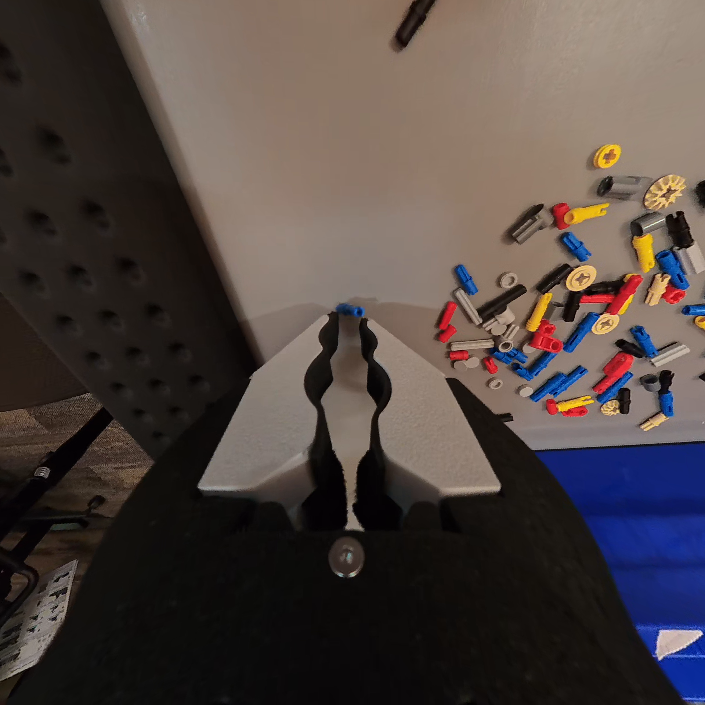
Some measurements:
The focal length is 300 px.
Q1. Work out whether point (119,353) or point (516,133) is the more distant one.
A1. point (119,353)

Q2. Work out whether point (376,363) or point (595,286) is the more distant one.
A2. point (595,286)

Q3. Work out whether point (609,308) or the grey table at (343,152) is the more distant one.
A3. point (609,308)

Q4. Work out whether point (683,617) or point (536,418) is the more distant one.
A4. point (536,418)

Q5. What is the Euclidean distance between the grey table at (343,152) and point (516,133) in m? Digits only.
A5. 0.066

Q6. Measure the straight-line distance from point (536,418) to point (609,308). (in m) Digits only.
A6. 0.085

